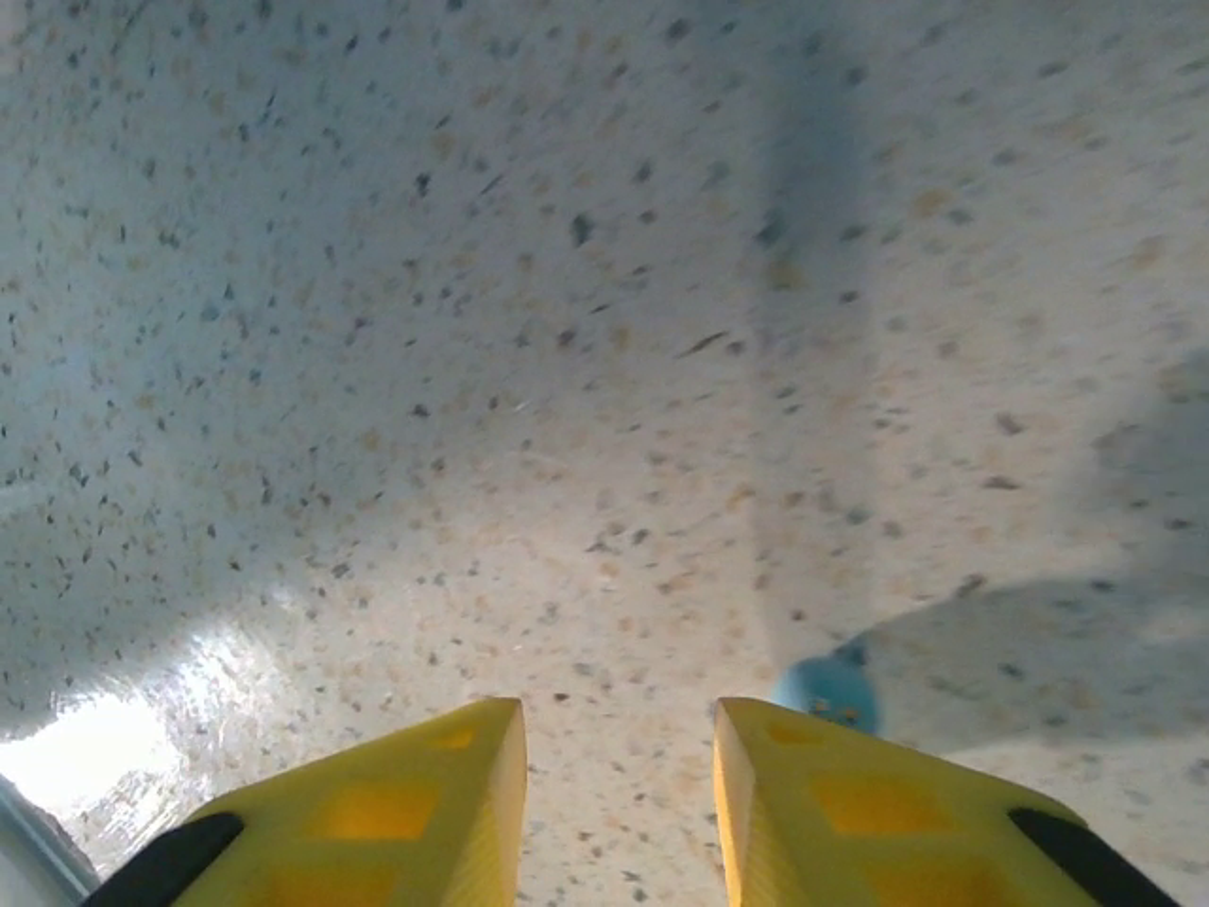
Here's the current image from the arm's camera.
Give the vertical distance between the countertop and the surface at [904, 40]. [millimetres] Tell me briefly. It's 0 millimetres up.
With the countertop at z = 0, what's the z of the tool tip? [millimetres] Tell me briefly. The drop is 24 millimetres.
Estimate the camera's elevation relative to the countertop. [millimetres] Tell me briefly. The camera is at 104 millimetres.
